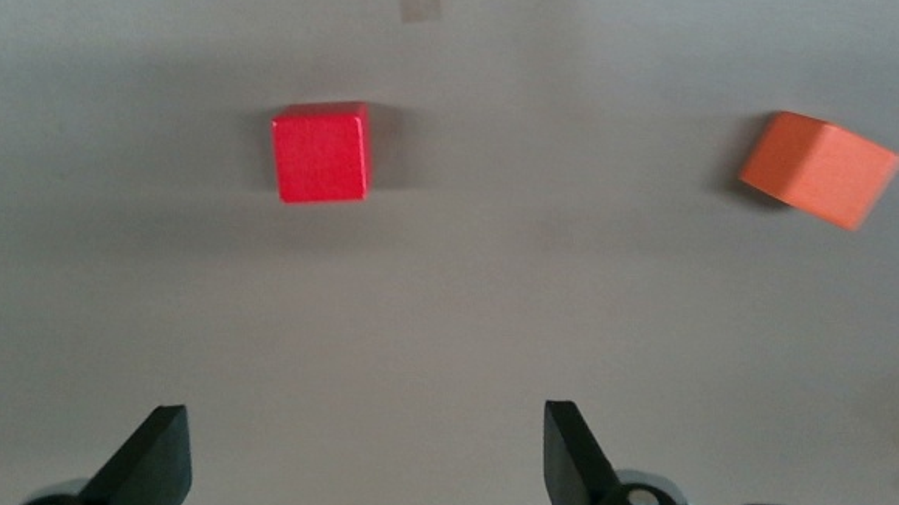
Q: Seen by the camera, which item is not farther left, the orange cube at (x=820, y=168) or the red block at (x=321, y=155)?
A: the orange cube
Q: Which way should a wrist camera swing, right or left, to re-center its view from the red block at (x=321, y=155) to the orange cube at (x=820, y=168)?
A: right
